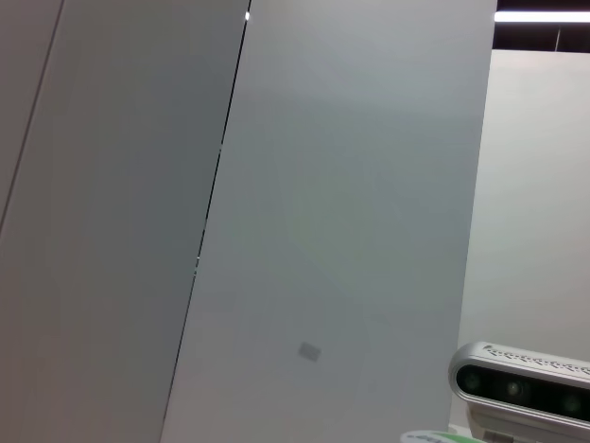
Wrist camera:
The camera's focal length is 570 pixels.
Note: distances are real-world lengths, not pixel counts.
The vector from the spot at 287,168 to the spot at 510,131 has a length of 217.3 cm.
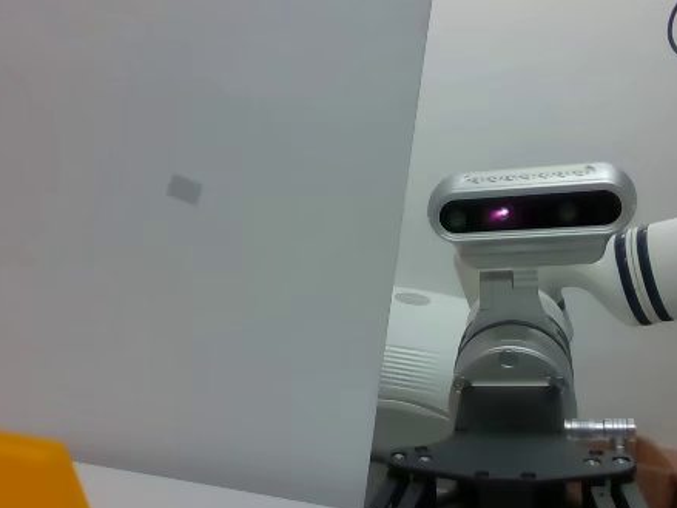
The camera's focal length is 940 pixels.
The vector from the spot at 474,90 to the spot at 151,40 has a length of 204.4 cm.
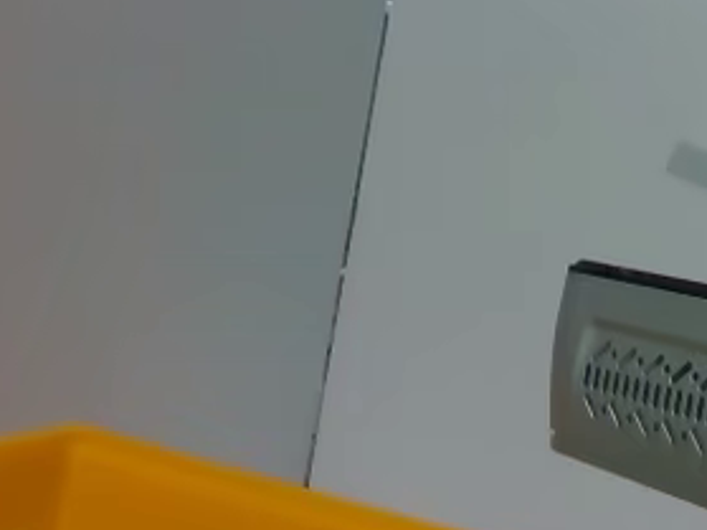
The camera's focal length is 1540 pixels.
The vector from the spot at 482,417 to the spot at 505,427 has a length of 1.5 cm.
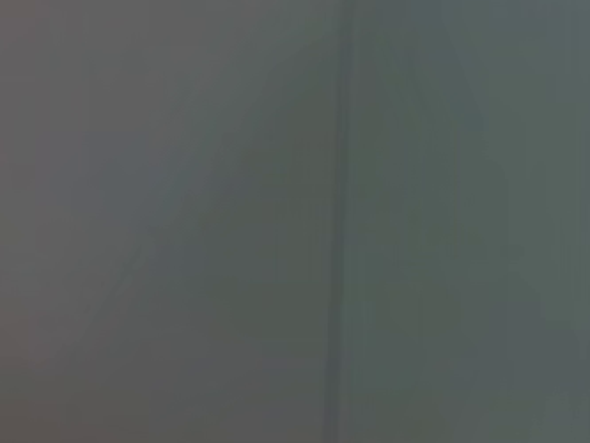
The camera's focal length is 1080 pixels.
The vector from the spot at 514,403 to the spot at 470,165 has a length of 19.3 cm.
